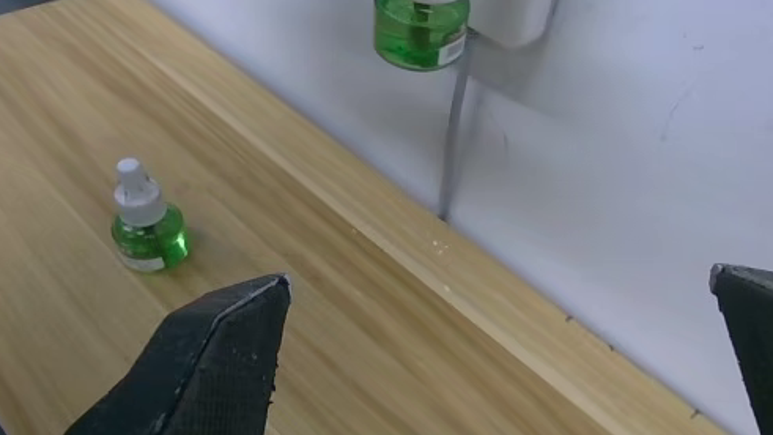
**Question:** How wide does the small white cap @ (139, 194) measure in inches? A rough figure will do. Spell it out.
**Answer:** One inch.

**Question:** What's the span of the small all-green liquid bottle @ (148, 226) along its longest direction in inches? A rough figure will do. Spell it out.
**Answer:** Three inches.

**Question:** So how far is the small all-green liquid bottle @ (148, 226) from the white printed label @ (142, 265) in inches? A rough figure will do. Spell it out.
**Answer:** One inch.

**Question:** How far is the small all-green liquid bottle @ (148, 226) from me, looking through this camera in inches? A rough figure will do. Spell it out.
**Answer:** Fifteen inches.

**Question:** 0.81 inches wide hole, the small all-green liquid bottle @ (148, 226) pass or not
**Answer:** No.

